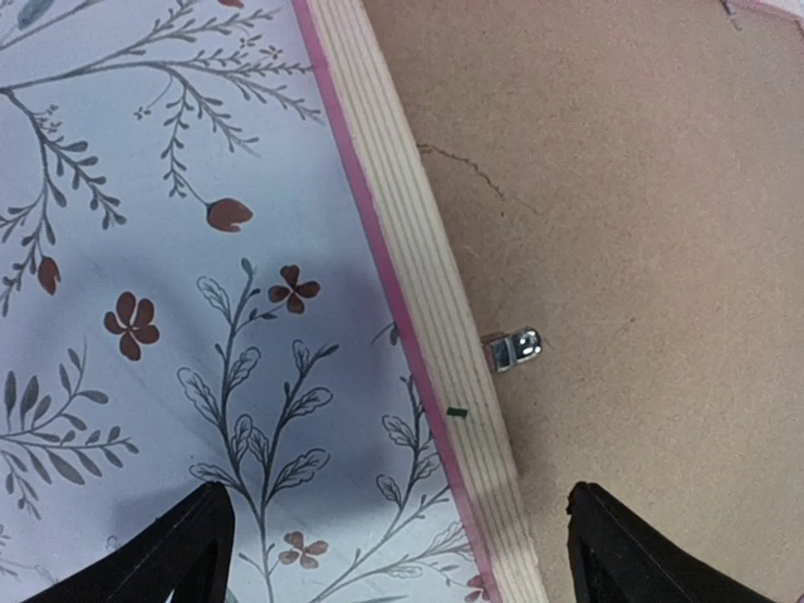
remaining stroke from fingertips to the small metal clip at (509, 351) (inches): 1
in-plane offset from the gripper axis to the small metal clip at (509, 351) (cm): 3 right / 3 up
